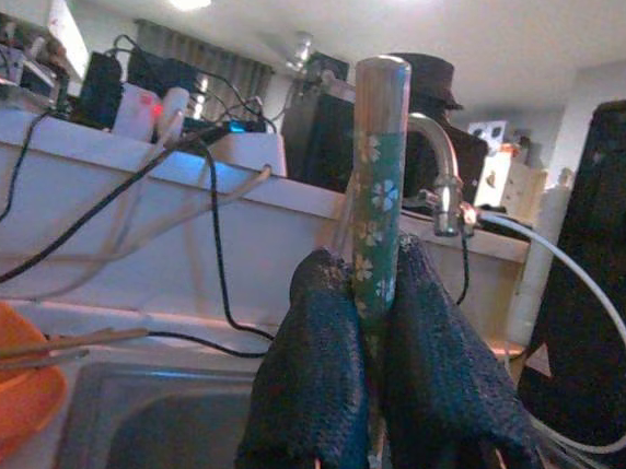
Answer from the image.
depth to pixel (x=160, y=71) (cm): 53
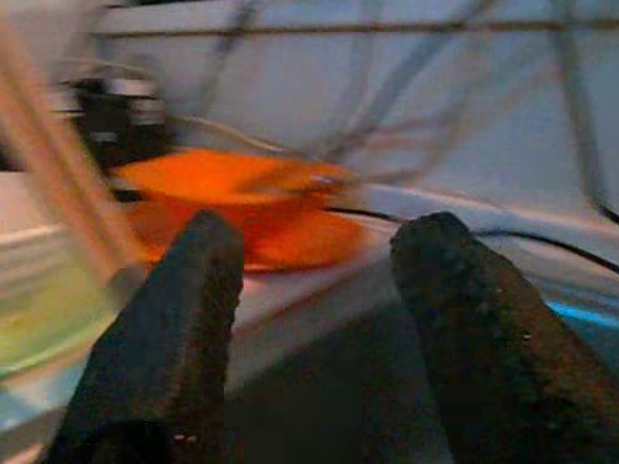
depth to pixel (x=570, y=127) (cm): 40
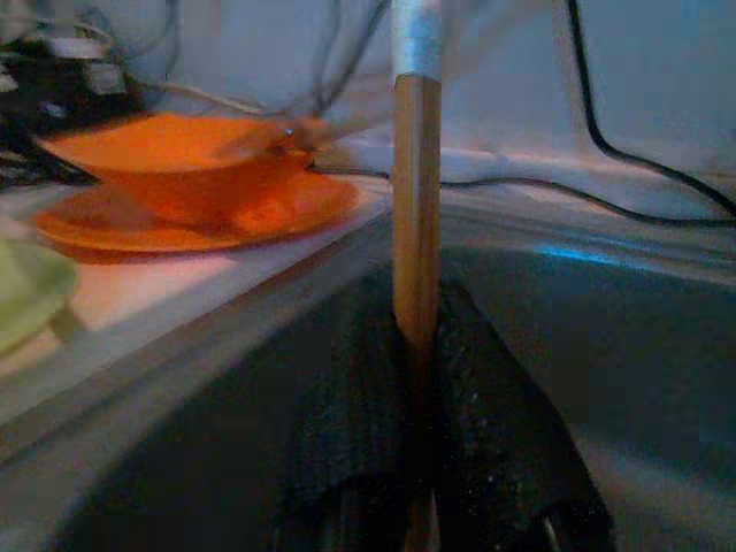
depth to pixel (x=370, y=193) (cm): 40
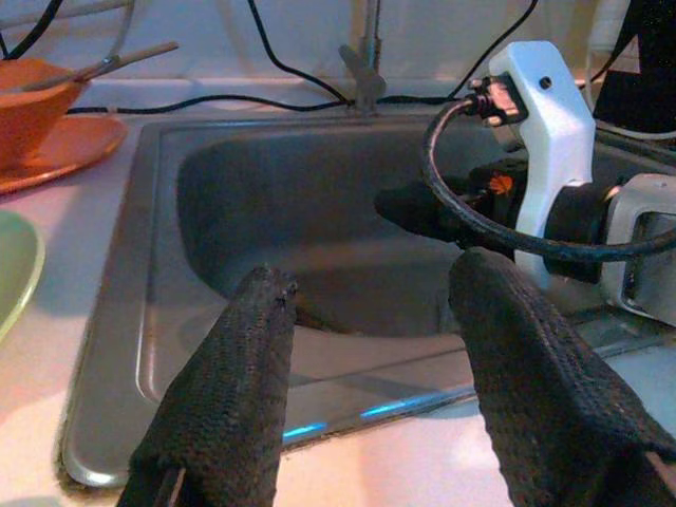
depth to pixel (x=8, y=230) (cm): 21
